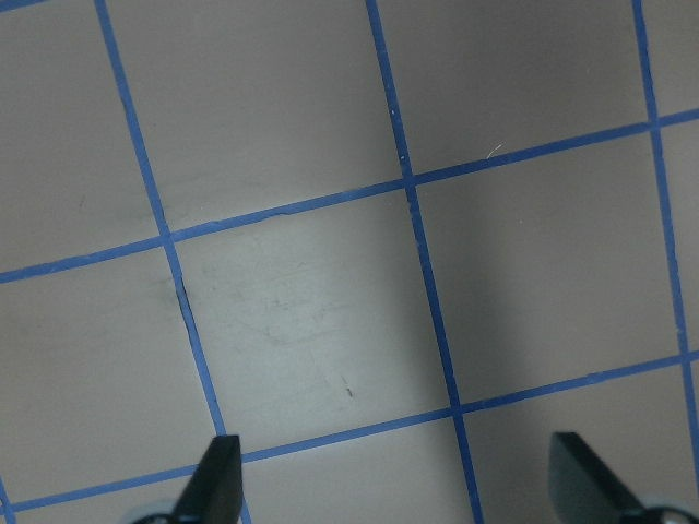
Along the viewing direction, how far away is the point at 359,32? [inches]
18.4 inches
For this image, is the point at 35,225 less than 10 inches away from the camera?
no
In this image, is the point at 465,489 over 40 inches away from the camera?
no
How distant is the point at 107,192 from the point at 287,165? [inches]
6.9 inches
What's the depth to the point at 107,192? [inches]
19.0 inches
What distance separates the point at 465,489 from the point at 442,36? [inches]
18.0 inches
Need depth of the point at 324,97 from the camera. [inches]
18.7 inches
